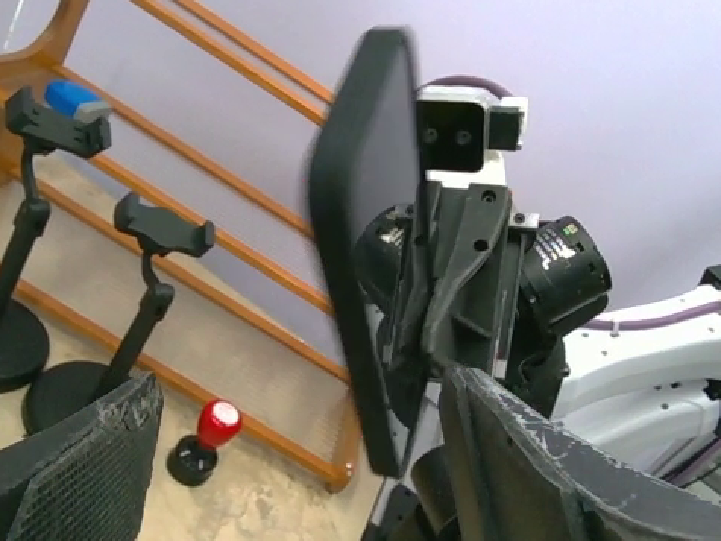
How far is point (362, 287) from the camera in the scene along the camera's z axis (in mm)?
157

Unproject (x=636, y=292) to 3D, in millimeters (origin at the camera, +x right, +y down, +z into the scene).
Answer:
(327, 26, 776)

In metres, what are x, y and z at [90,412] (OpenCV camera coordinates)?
(-0.047, 0.025, 0.112)

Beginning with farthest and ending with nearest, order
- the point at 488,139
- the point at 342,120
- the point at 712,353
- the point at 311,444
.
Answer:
the point at 311,444 → the point at 712,353 → the point at 488,139 → the point at 342,120

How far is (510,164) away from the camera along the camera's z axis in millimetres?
766

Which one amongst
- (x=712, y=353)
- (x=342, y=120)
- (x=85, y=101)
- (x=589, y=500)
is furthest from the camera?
(x=85, y=101)

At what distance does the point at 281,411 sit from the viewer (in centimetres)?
69.6

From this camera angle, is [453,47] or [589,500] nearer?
[589,500]

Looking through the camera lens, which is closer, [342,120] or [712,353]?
[342,120]

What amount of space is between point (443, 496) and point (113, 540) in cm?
46.5

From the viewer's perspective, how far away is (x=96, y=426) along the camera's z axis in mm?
107

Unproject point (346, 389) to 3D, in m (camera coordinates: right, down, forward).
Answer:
(-0.017, 0.144, 0.791)

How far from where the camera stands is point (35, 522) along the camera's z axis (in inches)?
3.34

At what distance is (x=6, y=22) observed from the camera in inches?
33.69

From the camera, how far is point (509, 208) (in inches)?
13.06

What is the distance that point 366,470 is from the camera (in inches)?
27.81

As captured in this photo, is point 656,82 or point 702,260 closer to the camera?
point 656,82

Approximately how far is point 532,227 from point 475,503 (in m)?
0.239

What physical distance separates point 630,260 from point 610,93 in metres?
0.193

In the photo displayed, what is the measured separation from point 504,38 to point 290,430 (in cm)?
48.4

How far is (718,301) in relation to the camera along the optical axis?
507 mm

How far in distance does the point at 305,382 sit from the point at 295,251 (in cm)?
16.3

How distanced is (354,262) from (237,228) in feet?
1.816
